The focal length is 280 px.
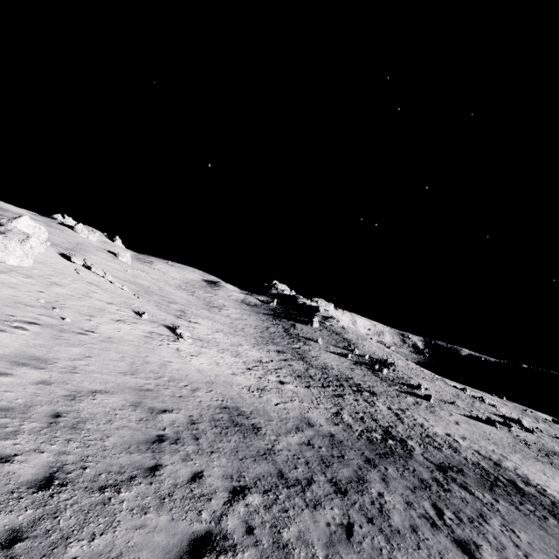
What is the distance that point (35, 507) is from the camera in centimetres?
471

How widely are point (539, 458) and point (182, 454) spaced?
115 ft

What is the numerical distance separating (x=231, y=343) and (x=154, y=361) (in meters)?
17.4

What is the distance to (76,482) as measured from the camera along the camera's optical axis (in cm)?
561

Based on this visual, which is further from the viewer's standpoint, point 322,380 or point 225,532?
point 322,380

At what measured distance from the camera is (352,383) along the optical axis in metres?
34.9

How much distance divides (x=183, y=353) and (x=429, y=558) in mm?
17055

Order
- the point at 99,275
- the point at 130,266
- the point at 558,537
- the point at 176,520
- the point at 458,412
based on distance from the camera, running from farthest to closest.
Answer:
1. the point at 130,266
2. the point at 458,412
3. the point at 99,275
4. the point at 558,537
5. the point at 176,520

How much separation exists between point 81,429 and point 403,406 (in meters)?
31.2

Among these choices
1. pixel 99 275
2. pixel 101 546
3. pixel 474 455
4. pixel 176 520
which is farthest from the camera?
pixel 99 275

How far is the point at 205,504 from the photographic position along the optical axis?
6.34m

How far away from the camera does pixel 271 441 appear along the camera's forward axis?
11828mm

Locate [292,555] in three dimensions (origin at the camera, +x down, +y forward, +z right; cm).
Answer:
(560, 566, 26)

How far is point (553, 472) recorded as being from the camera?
23.0m

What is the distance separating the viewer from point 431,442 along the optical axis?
20.7 m

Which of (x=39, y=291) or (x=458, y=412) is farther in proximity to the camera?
(x=458, y=412)

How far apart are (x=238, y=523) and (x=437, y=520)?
24.8 ft

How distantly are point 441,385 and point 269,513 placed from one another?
6272 cm

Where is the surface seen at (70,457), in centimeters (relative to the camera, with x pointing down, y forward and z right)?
(397, 624, -467)

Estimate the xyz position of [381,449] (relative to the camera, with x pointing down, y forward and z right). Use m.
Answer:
(9.55, 15.71, 5.72)

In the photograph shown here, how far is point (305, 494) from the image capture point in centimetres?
833

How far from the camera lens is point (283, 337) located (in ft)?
193

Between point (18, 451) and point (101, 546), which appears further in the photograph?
point (18, 451)
